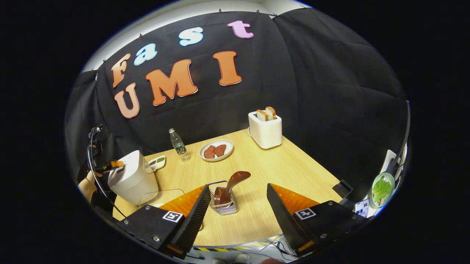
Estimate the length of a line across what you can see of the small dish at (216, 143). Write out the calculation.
Physical size ≈ 21.0 cm
Edges: (199, 156), (233, 145)
Apparent size = √((233 - 199)² + (156 - 145)²) = 36 px
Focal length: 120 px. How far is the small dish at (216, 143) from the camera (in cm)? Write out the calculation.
Distance from the camera = focal length × physical size / apparent size = 120 × 21.0 / 36 = 70.0 cm
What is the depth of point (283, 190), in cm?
11.5
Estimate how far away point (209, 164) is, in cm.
57.1
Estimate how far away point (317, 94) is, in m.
0.65
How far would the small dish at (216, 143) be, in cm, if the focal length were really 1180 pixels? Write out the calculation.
Distance from the camera = focal length × physical size / apparent size = 1180 × 21.0 / 36 = 688.3 cm
